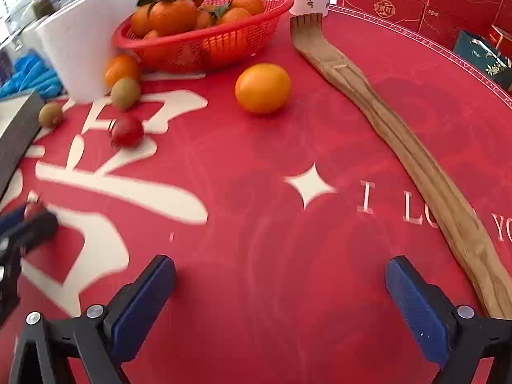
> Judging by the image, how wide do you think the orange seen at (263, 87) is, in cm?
Approximately 3.6 centimeters
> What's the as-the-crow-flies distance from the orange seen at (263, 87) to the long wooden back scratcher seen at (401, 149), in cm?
Approximately 9.2 centimeters
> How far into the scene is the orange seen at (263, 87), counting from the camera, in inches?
Approximately 5.7 inches
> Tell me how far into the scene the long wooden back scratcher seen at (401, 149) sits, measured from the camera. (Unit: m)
Approximately 0.143 meters
